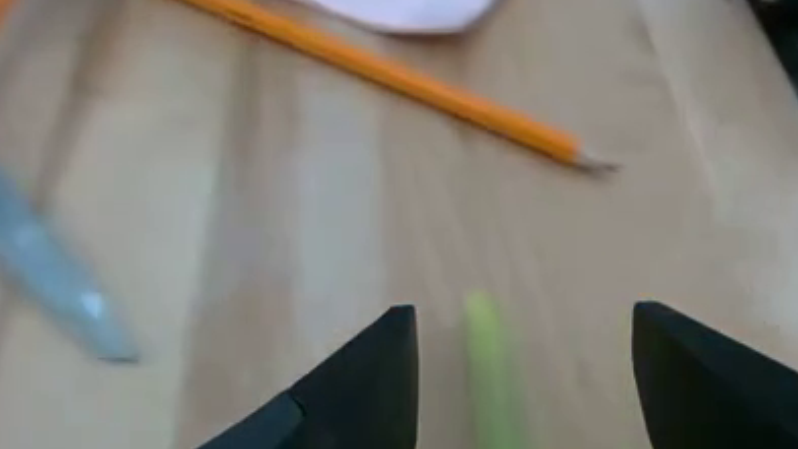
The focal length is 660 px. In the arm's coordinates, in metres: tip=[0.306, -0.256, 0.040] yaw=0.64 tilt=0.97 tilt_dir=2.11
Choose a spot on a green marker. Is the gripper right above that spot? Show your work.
Green marker: pixel (496, 407)
Where the gripper would land: (478, 412)
Offset right in the picture ≈ 0.004 m
Offset up in the picture ≈ 0.002 m
Picture right, in the arm's axes = (cos(yaw), sin(yaw)) = (cos(0.64), sin(0.64)) = (0.802, 0.597)
Picture up, in the arm's axes = (-sin(yaw), cos(yaw)) = (-0.597, 0.802)
Move = offset right × picture right + offset up × picture up = 0.004 × (0.802, 0.597) + 0.002 × (-0.597, 0.802) = (0.002, 0.004) m
New position = tip + move = (0.306, -0.256) + (0.002, 0.004) = (0.308, -0.252) m
Distance to move = √(0.002² + 0.004²) = 0.004 m
Lined up (within 0.02 m)? 0.004 < 0.02, so yes
